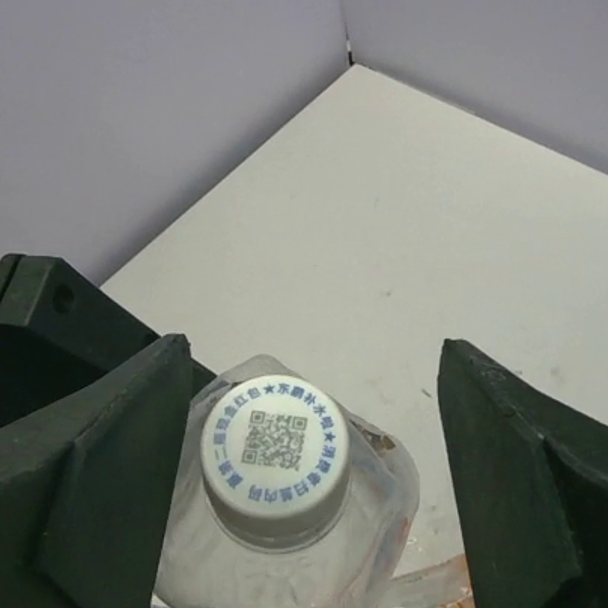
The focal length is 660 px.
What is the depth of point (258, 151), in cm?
88.6
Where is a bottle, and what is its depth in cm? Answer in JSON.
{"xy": [295, 486], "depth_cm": 12.4}
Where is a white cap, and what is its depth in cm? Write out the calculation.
Position in the image: (274, 437)
Endpoints: (276, 375), (276, 547)
Span in pixels = 547 − 375 = 172 px
Physical span ≈ 3.5 cm
Distance = focal length × physical span / span in pixels = 660 × 3.5 / 172 = 13.4 cm
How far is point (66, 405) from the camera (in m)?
0.099
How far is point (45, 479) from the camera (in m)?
0.071
